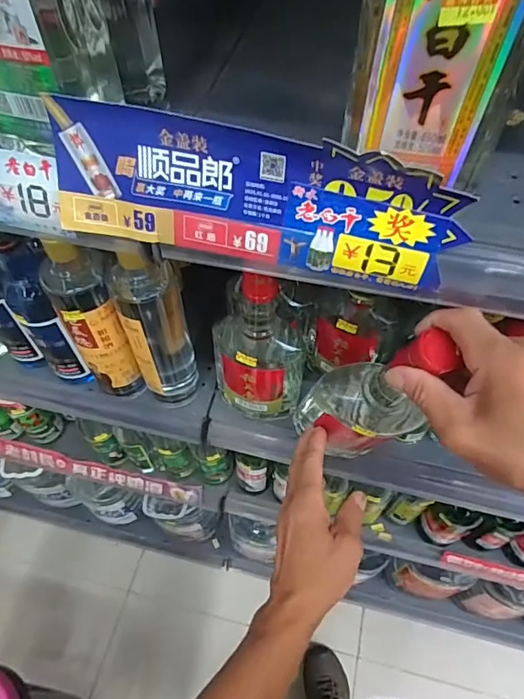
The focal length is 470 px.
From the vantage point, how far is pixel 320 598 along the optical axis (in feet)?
1.126

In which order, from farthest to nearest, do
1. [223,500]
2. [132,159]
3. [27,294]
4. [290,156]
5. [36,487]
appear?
1. [36,487]
2. [223,500]
3. [27,294]
4. [132,159]
5. [290,156]

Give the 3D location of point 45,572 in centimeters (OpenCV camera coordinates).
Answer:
(-56.2, 57.8, 120.8)

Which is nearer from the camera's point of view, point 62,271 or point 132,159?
point 132,159

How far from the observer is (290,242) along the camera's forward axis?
28.1cm

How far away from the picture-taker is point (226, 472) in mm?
836

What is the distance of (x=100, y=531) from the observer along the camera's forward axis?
1.183 metres

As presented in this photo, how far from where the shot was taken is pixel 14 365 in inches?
24.34

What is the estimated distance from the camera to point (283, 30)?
1.266 feet

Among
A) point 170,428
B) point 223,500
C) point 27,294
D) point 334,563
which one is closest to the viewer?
point 334,563

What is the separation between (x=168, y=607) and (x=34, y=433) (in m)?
0.603

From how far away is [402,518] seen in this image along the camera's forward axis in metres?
0.787

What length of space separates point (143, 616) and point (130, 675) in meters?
0.123

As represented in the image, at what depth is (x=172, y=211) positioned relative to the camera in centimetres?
28.8

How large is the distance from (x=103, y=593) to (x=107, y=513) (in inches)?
12.23

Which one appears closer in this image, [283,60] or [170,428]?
[283,60]

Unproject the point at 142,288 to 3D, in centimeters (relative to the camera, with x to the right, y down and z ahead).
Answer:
(-11.4, -5.8, 44.3)

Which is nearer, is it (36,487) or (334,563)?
(334,563)

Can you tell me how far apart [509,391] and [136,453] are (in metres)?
0.680

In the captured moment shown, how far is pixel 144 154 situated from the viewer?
10.61 inches

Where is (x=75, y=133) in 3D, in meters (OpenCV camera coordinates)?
(-0.108, -0.125, 0.271)

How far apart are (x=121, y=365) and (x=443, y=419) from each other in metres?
0.366

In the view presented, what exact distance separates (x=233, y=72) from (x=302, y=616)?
1.380ft
